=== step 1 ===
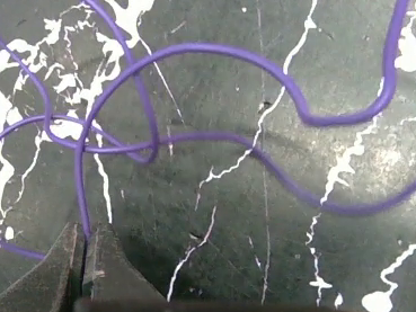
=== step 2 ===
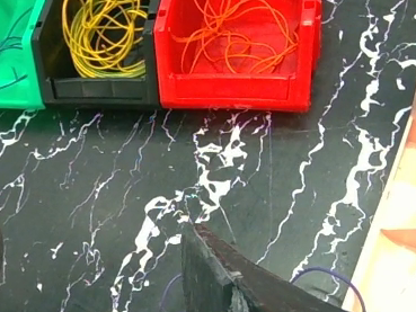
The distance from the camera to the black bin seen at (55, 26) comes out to 45 centimetres.
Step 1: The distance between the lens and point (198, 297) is 15 centimetres.
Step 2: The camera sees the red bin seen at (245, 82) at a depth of 40 centimetres.
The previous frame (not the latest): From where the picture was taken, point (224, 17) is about 16 centimetres away.
